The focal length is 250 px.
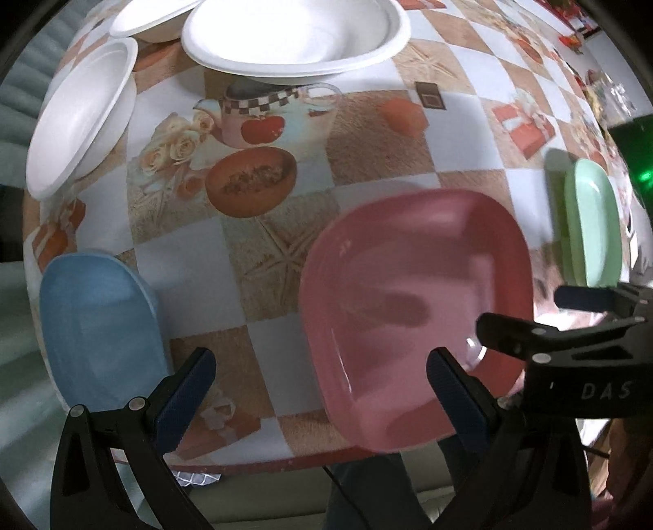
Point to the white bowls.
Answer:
(294, 36)

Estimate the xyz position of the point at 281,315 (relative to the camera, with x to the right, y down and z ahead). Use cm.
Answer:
(-1.9, 1.8, 11.8)

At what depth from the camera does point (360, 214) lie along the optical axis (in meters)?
0.11

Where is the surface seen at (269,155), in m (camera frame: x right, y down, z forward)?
(-0.025, -0.059, 0.111)

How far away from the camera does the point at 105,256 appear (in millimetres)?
107

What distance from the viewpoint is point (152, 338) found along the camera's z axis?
12.0 cm

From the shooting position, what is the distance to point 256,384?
121 millimetres

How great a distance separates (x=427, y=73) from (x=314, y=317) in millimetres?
158

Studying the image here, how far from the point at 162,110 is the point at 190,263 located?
0.10 metres

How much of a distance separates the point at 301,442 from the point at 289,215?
125mm

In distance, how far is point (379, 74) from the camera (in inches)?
4.15

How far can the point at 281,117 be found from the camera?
0.358 ft

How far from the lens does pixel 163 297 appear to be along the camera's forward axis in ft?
0.38

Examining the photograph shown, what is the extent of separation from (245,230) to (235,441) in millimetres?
125

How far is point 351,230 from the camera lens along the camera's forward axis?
11.6 centimetres
